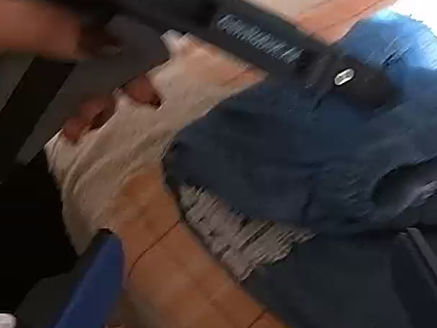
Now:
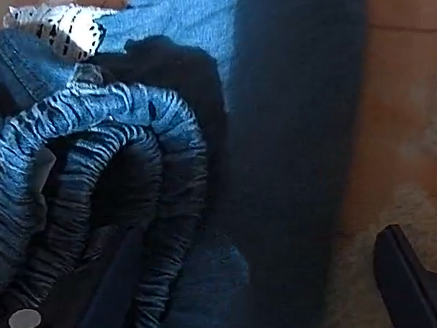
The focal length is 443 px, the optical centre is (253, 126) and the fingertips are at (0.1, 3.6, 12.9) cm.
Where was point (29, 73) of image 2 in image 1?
[417, 78]
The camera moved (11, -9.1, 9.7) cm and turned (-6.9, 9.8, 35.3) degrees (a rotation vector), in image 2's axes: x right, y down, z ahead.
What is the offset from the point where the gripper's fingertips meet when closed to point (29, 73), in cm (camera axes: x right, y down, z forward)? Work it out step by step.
Same point in image 1: (417, 78)
Lens distortion: too large to triangulate
Depth ≈ 15.9 cm
Right of the camera ≈ -8.9 cm
Down from the camera ≈ -2.1 cm
Offset = (right, down, depth) - fingertips = (-8.9, -2.1, 15.9) - (0.1, 3.6, 12.9) = (-9.0, -5.7, 3.0) cm
Would the fingertips close on that exact spot? no
